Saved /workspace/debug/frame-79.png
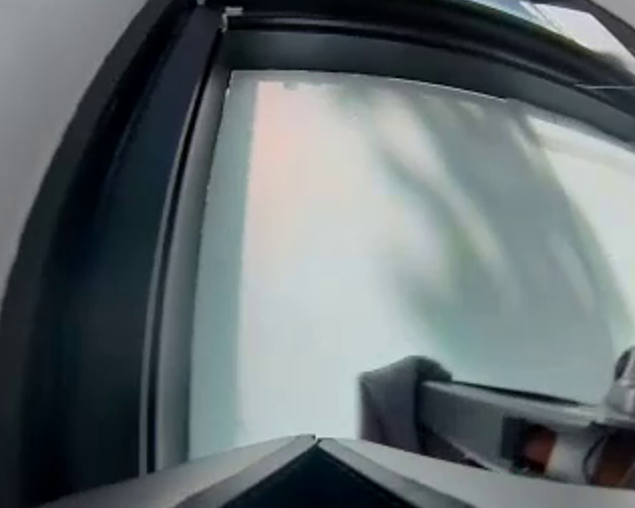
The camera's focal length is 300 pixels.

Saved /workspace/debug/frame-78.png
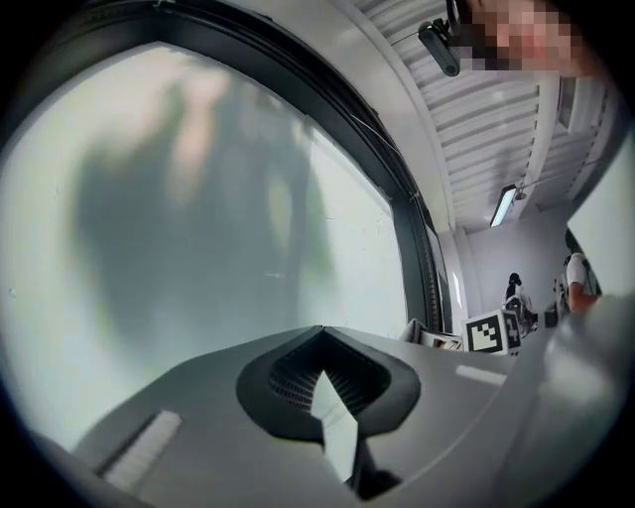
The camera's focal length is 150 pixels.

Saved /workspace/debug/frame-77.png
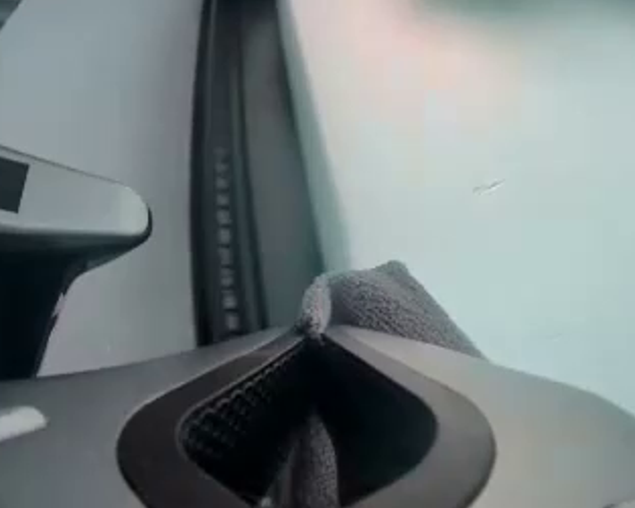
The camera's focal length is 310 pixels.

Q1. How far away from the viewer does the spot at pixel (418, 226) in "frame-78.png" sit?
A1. approx. 17.6 in

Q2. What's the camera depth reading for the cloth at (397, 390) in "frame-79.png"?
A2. approx. 6.9 in

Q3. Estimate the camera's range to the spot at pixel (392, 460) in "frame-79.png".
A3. approx. 3.1 in

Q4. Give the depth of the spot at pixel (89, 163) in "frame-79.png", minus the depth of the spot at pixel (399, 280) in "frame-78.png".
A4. -9.6 in

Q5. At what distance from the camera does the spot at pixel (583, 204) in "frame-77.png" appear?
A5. approx. 3.9 in

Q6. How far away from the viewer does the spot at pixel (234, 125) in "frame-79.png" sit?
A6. approx. 12.4 in

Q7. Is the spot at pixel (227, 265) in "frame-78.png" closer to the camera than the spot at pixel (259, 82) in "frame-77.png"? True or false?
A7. true

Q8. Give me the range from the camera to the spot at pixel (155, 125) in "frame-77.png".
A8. approx. 12.6 in

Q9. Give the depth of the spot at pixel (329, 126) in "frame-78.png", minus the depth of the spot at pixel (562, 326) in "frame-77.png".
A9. 6.3 in

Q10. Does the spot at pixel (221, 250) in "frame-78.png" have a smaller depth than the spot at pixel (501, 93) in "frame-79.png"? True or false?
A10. true

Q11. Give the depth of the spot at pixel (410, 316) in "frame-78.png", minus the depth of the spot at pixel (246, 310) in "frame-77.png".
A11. 6.2 in

